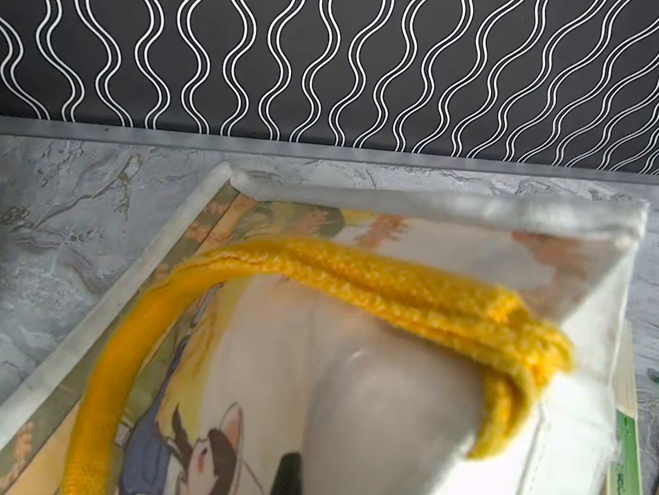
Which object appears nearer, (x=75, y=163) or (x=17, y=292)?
(x=17, y=292)

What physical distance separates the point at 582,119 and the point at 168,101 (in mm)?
501

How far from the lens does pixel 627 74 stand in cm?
47.1

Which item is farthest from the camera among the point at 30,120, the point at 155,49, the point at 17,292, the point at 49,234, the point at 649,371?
the point at 649,371

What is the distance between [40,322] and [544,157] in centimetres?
61.1

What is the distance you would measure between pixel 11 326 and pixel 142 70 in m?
0.240

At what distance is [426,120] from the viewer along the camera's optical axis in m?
0.483

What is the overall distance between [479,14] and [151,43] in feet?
1.010

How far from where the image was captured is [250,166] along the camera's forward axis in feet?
1.398

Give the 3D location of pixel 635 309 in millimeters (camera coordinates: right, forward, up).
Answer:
(348, 469, -66)

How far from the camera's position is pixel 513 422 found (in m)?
0.073

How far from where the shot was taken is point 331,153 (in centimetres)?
46.7

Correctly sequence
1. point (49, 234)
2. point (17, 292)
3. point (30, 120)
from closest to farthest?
point (17, 292), point (49, 234), point (30, 120)

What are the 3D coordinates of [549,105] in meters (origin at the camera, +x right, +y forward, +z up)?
(0.265, 0.493, 0.160)

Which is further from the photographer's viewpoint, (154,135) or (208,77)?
(154,135)

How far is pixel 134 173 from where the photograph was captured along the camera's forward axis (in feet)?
1.251

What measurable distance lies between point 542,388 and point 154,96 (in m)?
0.431

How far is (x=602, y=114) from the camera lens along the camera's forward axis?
20.40 inches

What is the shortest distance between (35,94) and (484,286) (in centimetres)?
46.7

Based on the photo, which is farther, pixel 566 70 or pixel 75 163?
pixel 566 70

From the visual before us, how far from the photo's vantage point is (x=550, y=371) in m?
0.073

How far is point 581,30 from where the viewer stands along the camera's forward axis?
0.414m

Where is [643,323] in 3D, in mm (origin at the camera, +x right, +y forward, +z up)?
(352, 464, -81)
